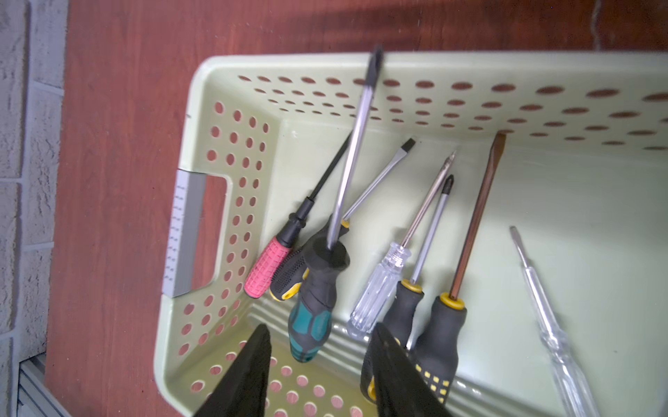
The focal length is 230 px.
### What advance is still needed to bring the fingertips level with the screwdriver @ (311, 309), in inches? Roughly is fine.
2

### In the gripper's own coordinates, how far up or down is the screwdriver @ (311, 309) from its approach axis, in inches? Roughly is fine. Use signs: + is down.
2

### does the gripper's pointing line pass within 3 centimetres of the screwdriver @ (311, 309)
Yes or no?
no

